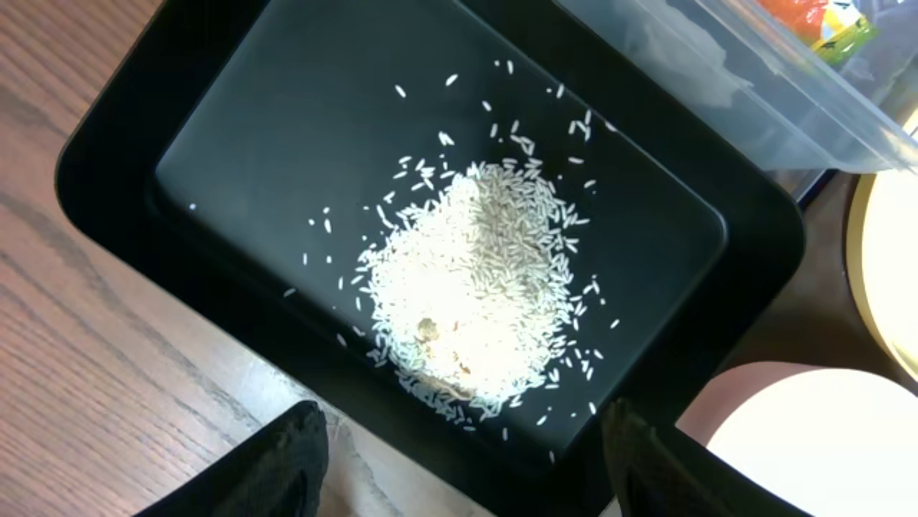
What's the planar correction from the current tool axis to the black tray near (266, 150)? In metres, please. Left by 0.093 metres, up by 0.021 metres
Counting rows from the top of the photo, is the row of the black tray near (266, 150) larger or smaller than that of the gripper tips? Smaller
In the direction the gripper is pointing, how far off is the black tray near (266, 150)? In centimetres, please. 15.1 centimetres
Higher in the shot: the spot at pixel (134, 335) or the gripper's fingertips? The spot at pixel (134, 335)
